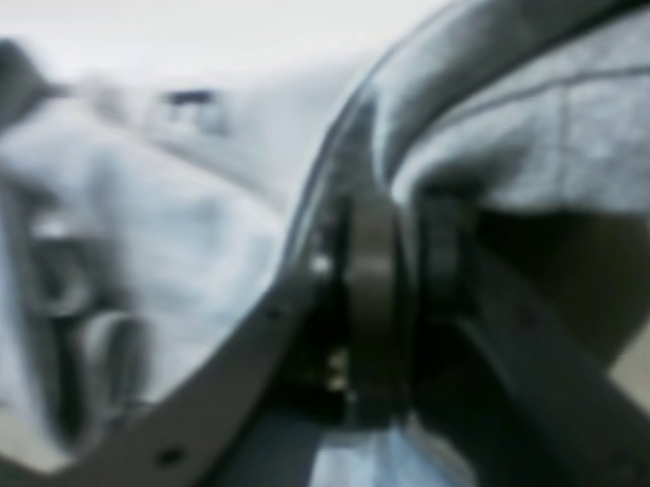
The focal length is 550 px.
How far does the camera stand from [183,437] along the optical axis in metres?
0.06

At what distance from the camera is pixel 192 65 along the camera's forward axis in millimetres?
234

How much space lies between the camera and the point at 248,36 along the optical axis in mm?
215

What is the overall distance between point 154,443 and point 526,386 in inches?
1.73

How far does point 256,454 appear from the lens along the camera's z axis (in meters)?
0.07

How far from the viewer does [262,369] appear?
74 mm

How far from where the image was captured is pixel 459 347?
0.08 metres

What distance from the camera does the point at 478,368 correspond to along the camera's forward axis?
7.5 centimetres

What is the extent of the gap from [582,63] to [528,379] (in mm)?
59

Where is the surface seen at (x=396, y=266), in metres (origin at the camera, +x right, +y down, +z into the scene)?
(0.012, 0.004, 0.092)

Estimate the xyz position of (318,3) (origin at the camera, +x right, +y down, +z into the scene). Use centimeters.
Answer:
(-0.1, -8.2, 19.4)

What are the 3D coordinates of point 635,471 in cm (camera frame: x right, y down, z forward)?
(3.2, 2.3, 5.2)

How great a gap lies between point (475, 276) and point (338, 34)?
126 millimetres

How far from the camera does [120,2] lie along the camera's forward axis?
0.27 metres

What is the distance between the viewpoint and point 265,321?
0.09 m
